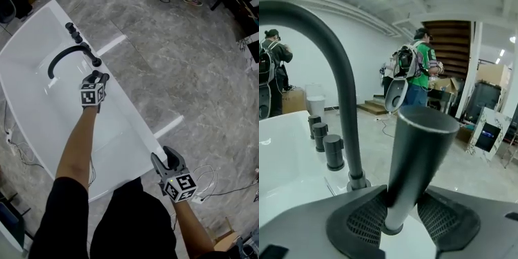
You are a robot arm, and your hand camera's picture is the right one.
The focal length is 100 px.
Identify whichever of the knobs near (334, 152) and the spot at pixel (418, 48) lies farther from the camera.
The spot at pixel (418, 48).
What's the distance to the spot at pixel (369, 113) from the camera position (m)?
Roughly 2.773 meters.
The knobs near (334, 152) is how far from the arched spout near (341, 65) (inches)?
Roughly 7.6 inches.
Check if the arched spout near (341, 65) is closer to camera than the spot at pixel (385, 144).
Yep.
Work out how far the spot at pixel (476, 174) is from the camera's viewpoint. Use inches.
Roughly 38.7 inches.
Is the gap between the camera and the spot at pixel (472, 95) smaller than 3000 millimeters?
Yep.
